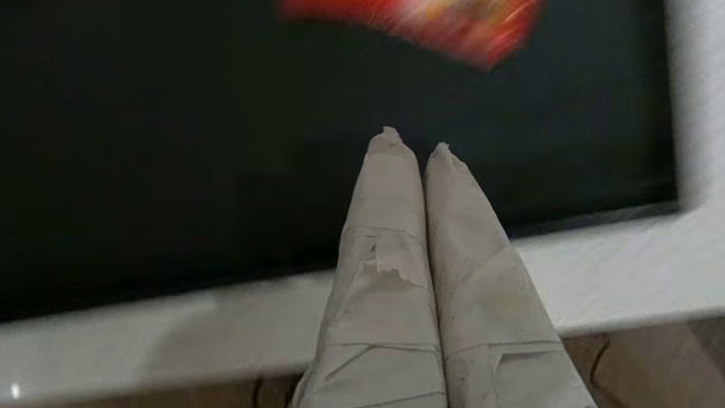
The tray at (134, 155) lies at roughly 7.9 in from the camera.
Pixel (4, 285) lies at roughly 9.1 in from the camera.
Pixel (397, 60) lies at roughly 7.1 in from the camera.
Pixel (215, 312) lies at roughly 8.8 in from the camera.
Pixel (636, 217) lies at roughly 7.7 in from the camera.
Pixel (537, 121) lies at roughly 7.3 in from the camera.
